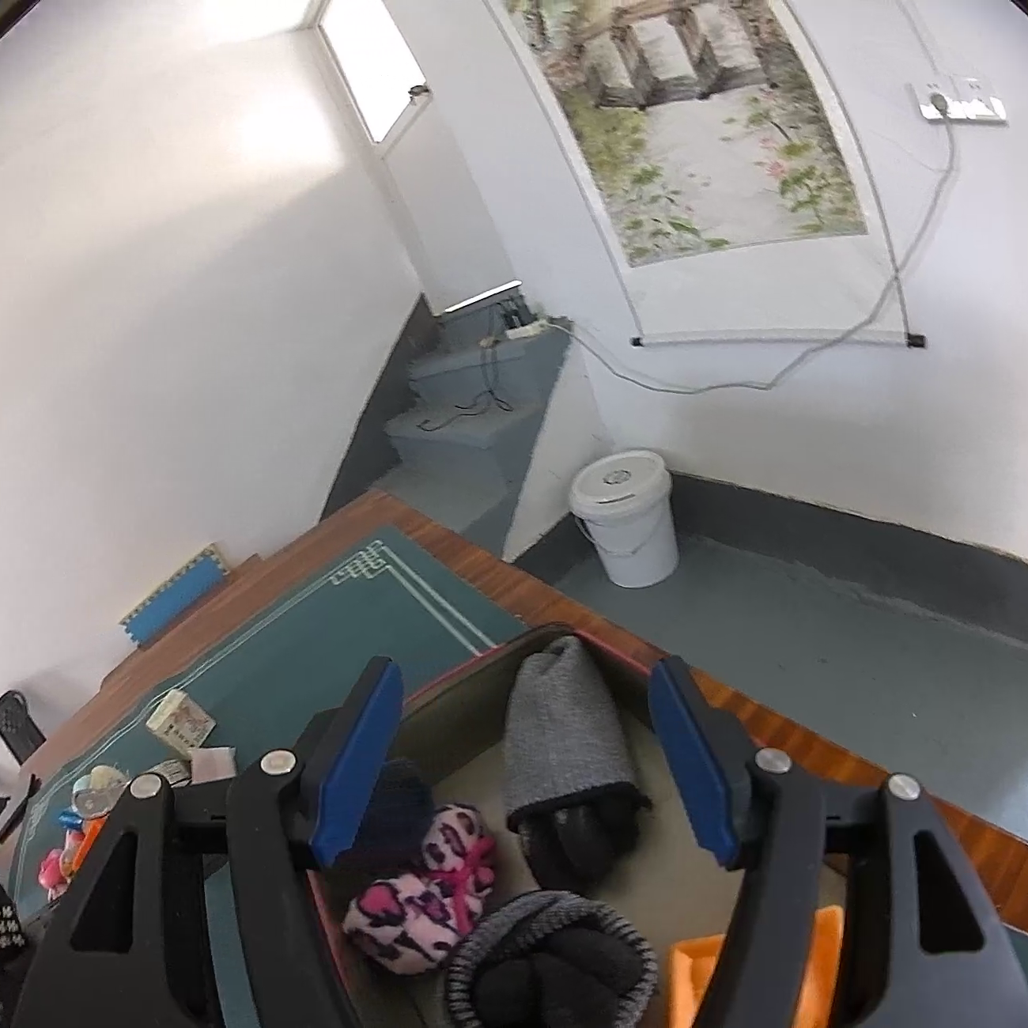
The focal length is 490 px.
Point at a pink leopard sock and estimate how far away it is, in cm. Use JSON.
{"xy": [424, 894], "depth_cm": 15.5}
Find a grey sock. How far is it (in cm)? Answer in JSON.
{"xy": [566, 736], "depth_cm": 19.5}
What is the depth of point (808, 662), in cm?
98.5
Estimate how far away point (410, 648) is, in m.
0.374
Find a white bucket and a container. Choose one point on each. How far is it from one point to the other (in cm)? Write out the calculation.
White bucket: pixel (625, 515), depth ≈ 132.2 cm
Container: pixel (455, 689), depth ≈ 24.4 cm
Offset in the image plane ≈ 35.0 cm
Depth offset = 132.2 - 24.4 = 107.8 cm
Distance = √(offset in the image plane² + depth offset²) = √(35.0² + 107.8²) = 113.3 cm
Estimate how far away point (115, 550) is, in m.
1.482
